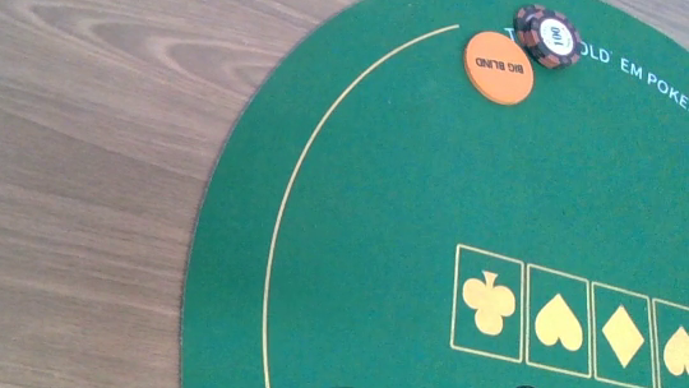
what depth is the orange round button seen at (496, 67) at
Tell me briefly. 12.0 in from the camera.
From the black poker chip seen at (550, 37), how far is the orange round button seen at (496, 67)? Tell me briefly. I'd say 1.9 in.
